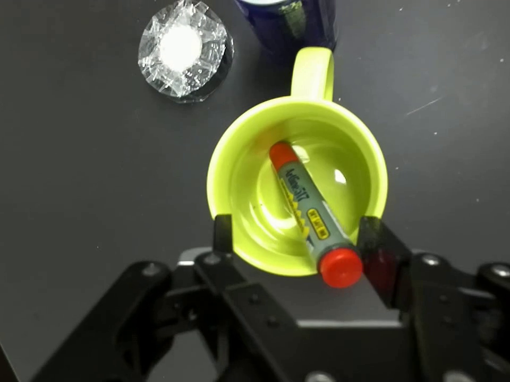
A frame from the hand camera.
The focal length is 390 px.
<question>How wide is the marker, so I know how far to open the claw? (Unit: centimetres) Just the number.</question>
<answer>1.7</answer>
<question>What is the depth value of the marker? (Unit: centimetres) Just the number.</question>
<answer>16.4</answer>
